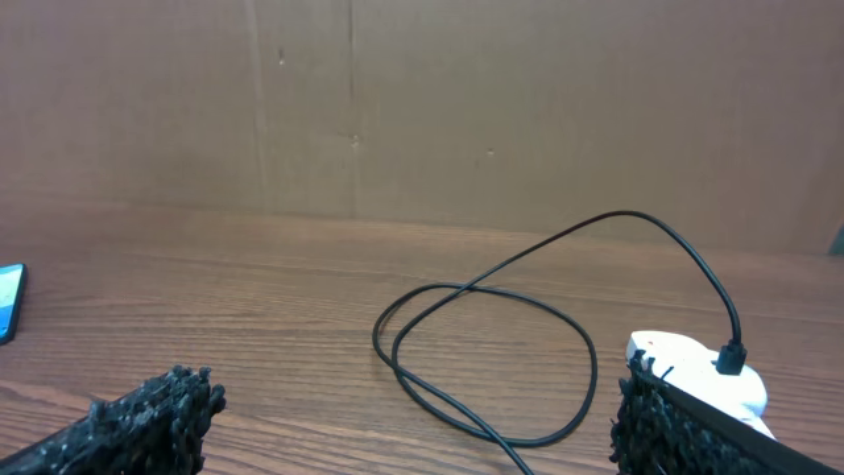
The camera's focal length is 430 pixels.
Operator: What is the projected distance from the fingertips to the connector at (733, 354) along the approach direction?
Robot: 0.150 m or so.
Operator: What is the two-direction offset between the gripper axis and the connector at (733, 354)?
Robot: Go 0.205 m to the right and 0.114 m down.
